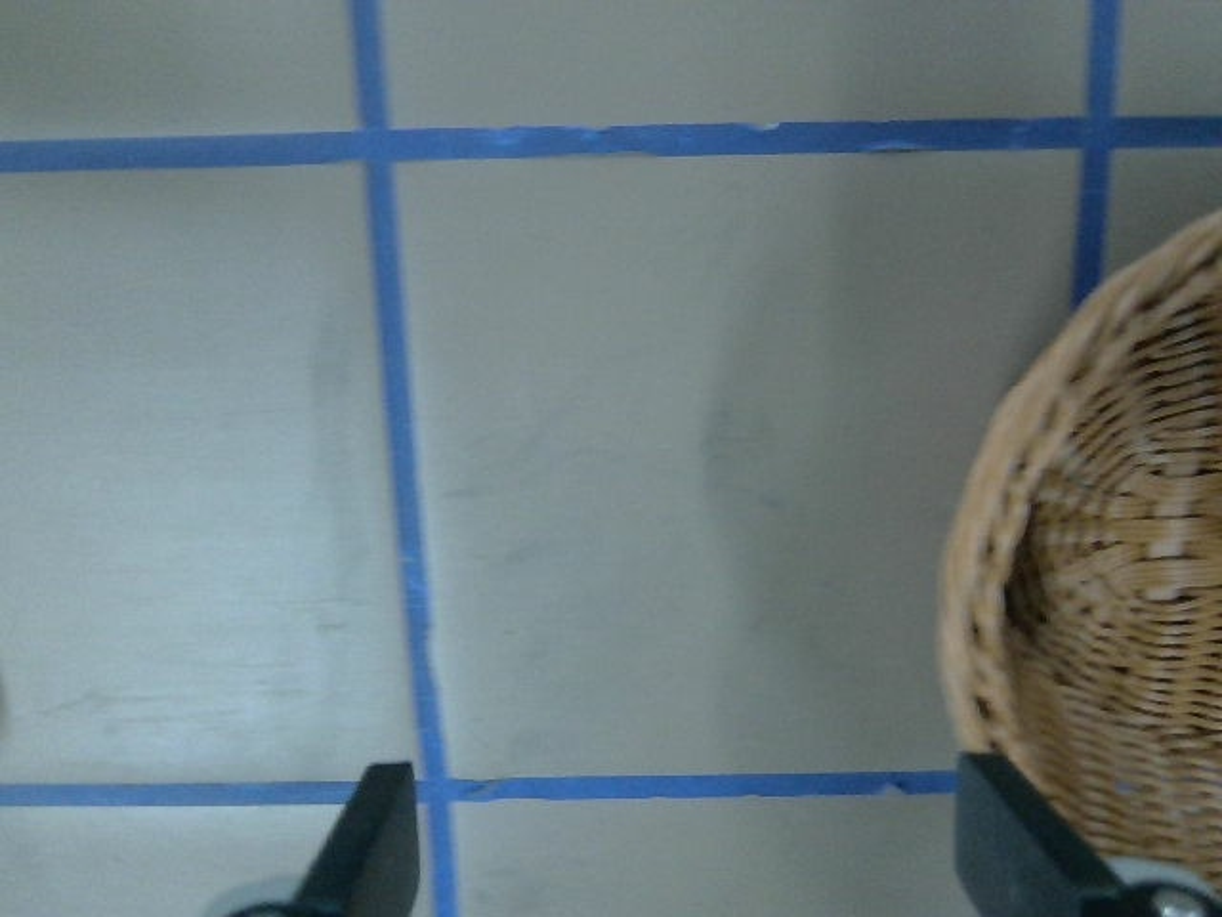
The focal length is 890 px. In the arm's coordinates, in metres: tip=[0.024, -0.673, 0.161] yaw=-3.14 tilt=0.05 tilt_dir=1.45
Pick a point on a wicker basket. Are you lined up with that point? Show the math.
Wicker basket: pixel (1083, 554)
Spot straight below the gripper: (651, 544)
Gap right in the image ≈ 0.150 m
Gap up in the image ≈ -0.003 m
Image right, in the arm's axes = (cos(yaw), sin(yaw)) = (cos(-3.14), sin(-3.14)) = (-1.000, -0.002)
Image up, in the arm's axes = (-sin(yaw), cos(yaw)) = (0.002, -1.000)
Move = gap right × image right + gap up × image up = 0.150 × (-1.000, -0.002) + (-0.003) × (0.002, -1.000) = (-0.150, 0.003) m
New position = tip + move = (0.024, -0.673) + (-0.150, 0.003) = (-0.126, -0.670) m
Distance to move = √((-0.150)² + 0.003²) = 0.150 m
Lined up (within 0.02 m)? 0.150 ≥ 0.02, so no
